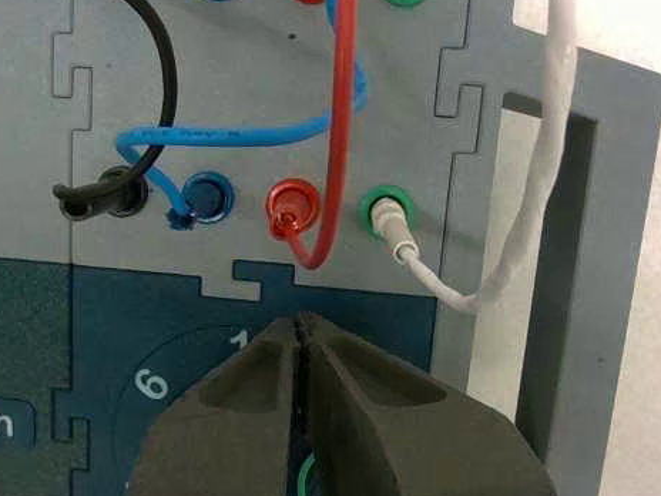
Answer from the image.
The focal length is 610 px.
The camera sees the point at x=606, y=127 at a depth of 0.154 m.
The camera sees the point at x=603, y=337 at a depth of 0.162 m.
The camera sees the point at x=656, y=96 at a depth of 0.152 m.
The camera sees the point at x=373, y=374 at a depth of 0.103 m.
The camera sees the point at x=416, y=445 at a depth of 0.080 m.
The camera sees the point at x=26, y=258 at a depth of 0.161 m.
